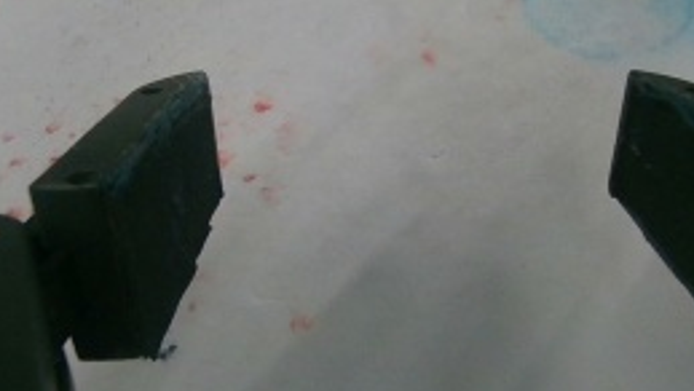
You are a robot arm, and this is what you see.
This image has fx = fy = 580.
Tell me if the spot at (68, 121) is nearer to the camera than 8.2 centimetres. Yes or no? No.
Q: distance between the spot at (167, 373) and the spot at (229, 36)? Roughly 9.3 centimetres.
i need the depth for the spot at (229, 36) Roughly 16.8 centimetres.
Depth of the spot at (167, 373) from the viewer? Roughly 12.7 centimetres.
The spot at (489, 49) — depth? Roughly 15.0 centimetres.
